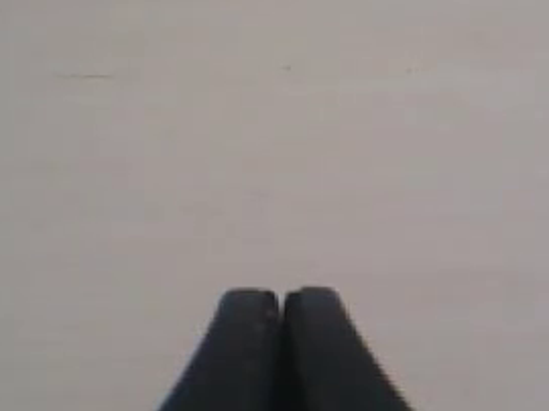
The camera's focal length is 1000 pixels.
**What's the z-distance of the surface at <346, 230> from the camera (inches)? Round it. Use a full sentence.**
In this image, the depth of the surface at <346, 230> is roughly 18 inches.

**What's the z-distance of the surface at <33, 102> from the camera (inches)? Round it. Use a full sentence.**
In this image, the depth of the surface at <33, 102> is roughly 22 inches.

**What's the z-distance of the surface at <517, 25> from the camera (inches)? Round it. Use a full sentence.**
In this image, the depth of the surface at <517, 25> is roughly 24 inches.

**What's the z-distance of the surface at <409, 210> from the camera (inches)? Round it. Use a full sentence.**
In this image, the depth of the surface at <409, 210> is roughly 18 inches.

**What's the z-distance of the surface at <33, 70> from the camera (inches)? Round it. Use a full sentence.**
In this image, the depth of the surface at <33, 70> is roughly 23 inches.

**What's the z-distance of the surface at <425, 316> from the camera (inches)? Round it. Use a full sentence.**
In this image, the depth of the surface at <425, 316> is roughly 16 inches.

